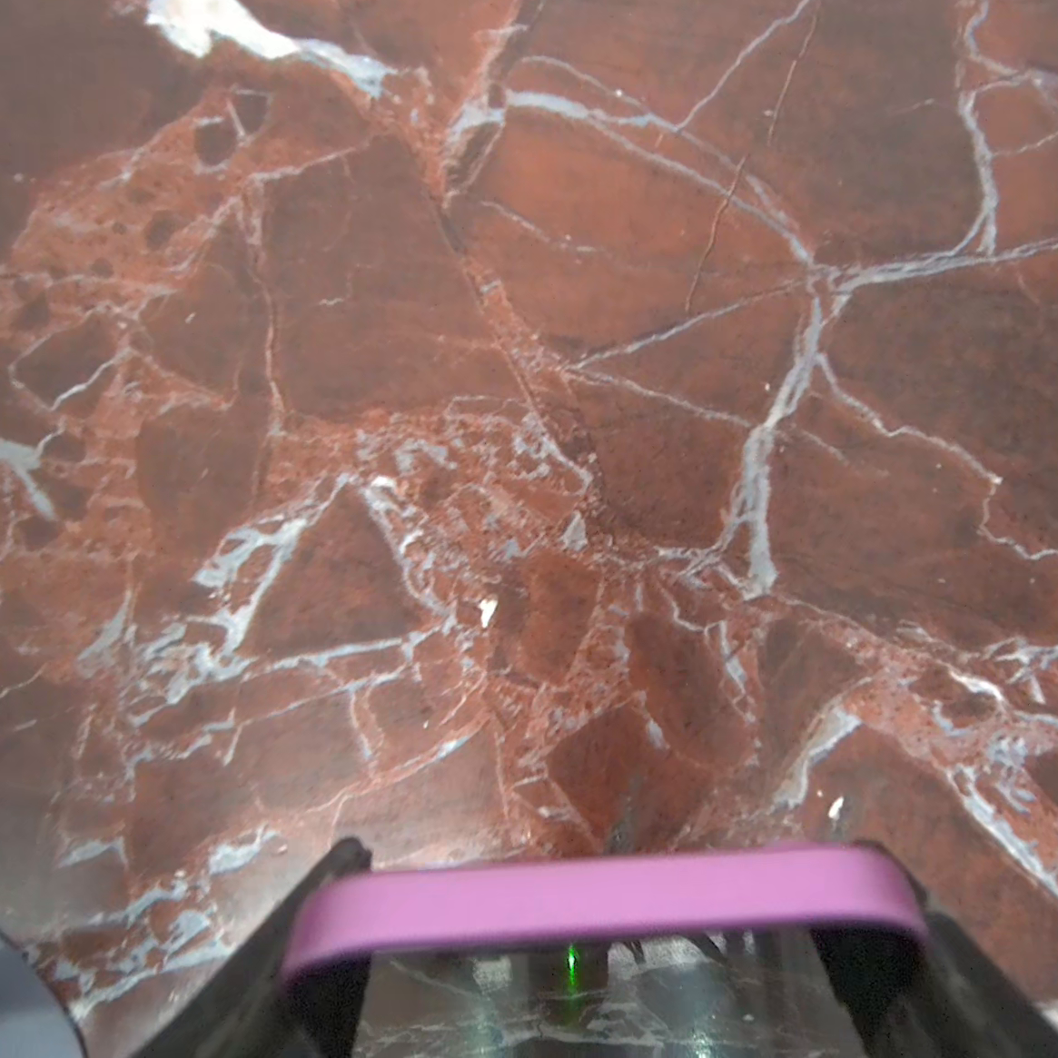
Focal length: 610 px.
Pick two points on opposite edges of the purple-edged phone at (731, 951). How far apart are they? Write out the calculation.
Actual size ≈ 7.6 cm
Edge pixels: (287, 951), (976, 951)
Apparent size = 976 - 287 = 689 px
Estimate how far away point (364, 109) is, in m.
0.161
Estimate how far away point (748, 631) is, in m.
0.161
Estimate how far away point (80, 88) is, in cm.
15.8
